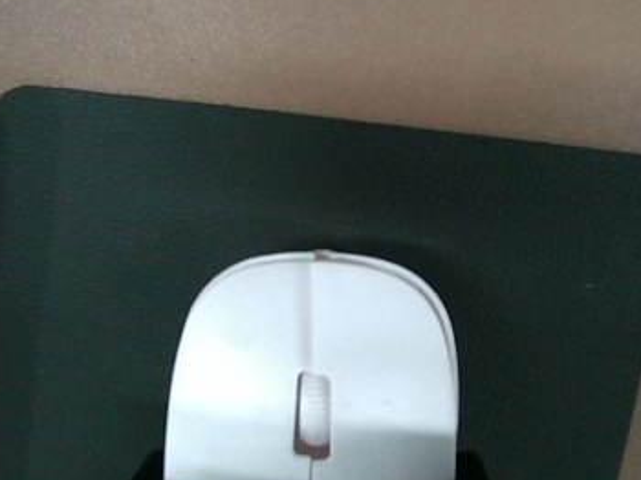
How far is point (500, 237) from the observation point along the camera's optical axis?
0.544 feet

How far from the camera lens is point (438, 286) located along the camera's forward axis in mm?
169

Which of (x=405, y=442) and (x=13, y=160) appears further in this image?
(x=13, y=160)

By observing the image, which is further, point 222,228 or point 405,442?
point 222,228

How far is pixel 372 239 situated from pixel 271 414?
0.052m

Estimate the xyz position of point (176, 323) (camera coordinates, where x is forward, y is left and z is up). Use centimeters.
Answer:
(17.3, 3.4, -2.0)

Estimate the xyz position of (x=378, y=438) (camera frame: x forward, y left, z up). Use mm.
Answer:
(131, -11, -37)

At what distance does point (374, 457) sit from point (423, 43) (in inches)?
3.51

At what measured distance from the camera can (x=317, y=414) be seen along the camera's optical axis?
0.131 metres

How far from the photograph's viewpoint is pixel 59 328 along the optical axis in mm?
174

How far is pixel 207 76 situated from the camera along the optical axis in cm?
16.1

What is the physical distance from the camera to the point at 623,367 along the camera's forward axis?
0.173 m

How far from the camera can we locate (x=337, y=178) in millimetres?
164

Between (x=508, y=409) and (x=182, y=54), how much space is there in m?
0.116

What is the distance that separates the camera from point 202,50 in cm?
15.9

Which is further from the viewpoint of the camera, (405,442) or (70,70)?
(70,70)

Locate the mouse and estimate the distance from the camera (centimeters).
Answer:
(314, 420), 13.1 centimeters
